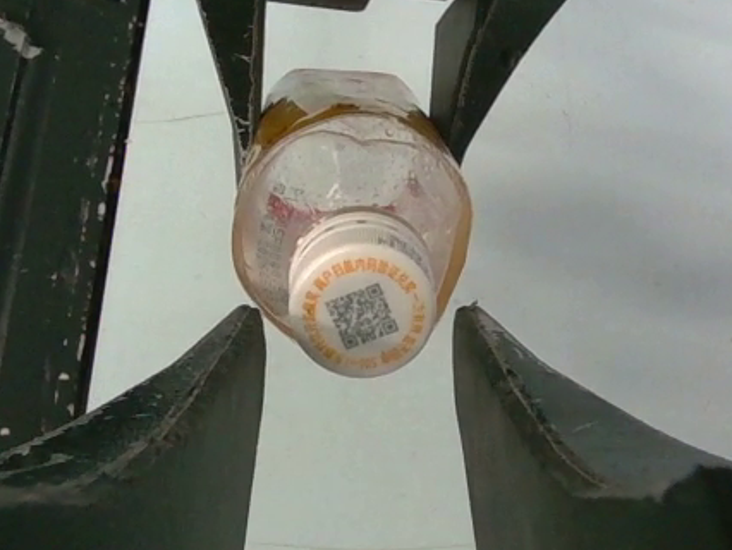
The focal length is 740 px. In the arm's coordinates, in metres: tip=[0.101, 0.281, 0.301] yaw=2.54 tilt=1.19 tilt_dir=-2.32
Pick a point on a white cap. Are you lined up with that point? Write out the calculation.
White cap: at (361, 284)
Spot straight below the gripper: (356, 318)
Gap right in the image: about -0.001 m
Gap up in the image: about 0.005 m
Image right, in the arm's axes = (cos(yaw), sin(yaw)) = (cos(2.54), sin(2.54)) = (-0.824, 0.566)
Image up, in the arm's axes = (-sin(yaw), cos(yaw)) = (-0.566, -0.824)
Move = gap right * image right + gap up * image up = -0.001 * (-0.824, 0.566) + 0.005 * (-0.566, -0.824) = (-0.002, -0.005) m
New position = tip + move = (0.101, 0.281) + (-0.002, -0.005) = (0.099, 0.276) m
Length of the move = sqrt((-0.002)^2 + (-0.005)^2) = 0.005 m
Lined up (within 0.02 m)? 0.005 < 0.02, so yes
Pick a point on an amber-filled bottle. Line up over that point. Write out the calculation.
Amber-filled bottle: at (351, 219)
Spot straight below the gripper: (356, 318)
Gap right in the image: about -0.003 m
Gap up in the image: about 0.019 m
Image right, in the arm's axes = (cos(yaw), sin(yaw)) = (cos(2.54), sin(2.54)) = (-0.824, 0.566)
Image up, in the arm's axes = (-sin(yaw), cos(yaw)) = (-0.566, -0.824)
Move = gap right * image right + gap up * image up = -0.003 * (-0.824, 0.566) + 0.019 * (-0.566, -0.824) = (-0.008, -0.017) m
New position = tip + move = (0.101, 0.281) + (-0.008, -0.017) = (0.093, 0.264) m
Length of the move = sqrt((-0.008)^2 + (-0.017)^2) = 0.019 m
Lined up before the move (within 0.02 m)? 0.019 < 0.02, so yes
